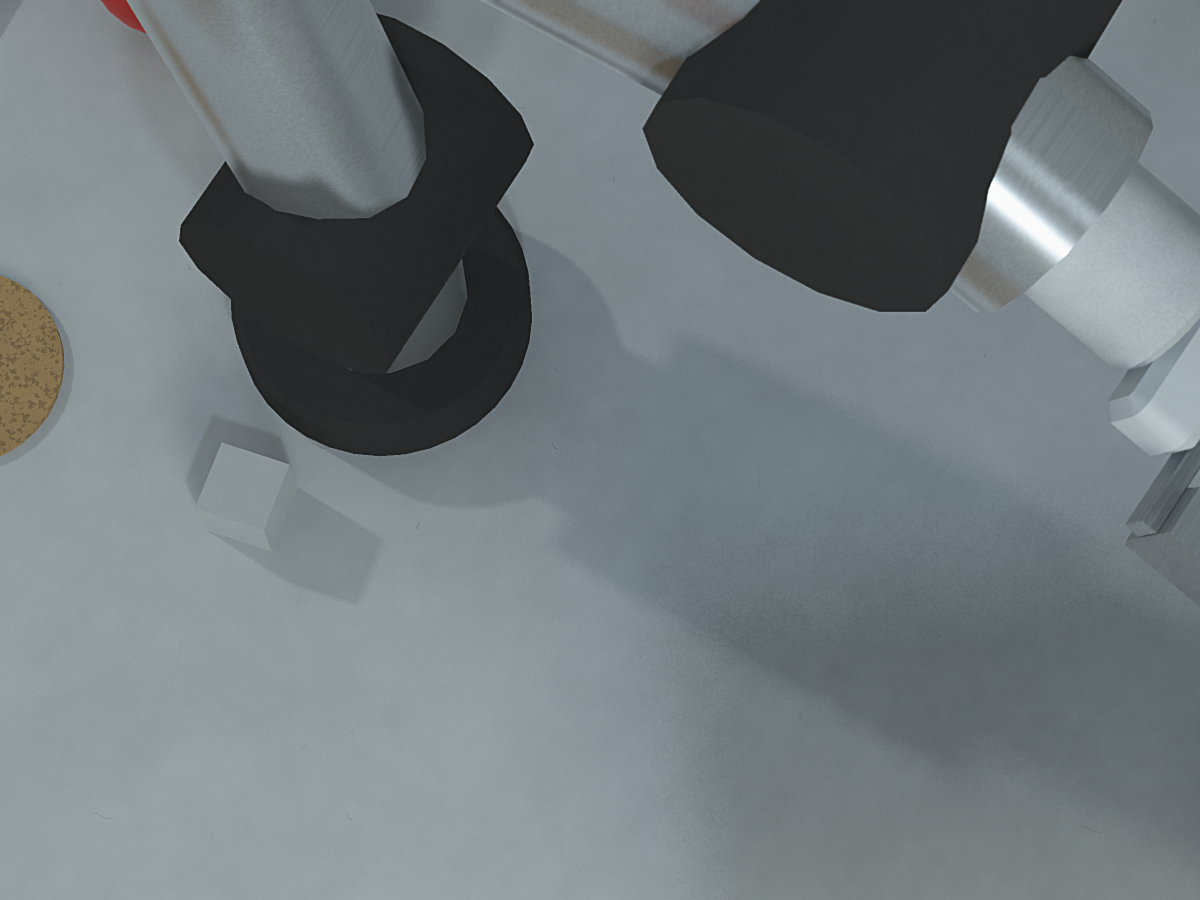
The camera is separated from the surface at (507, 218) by 129 cm.
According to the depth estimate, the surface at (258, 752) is 121 cm from the camera.
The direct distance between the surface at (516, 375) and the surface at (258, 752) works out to 20 cm.
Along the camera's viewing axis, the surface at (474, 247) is 124 cm out.
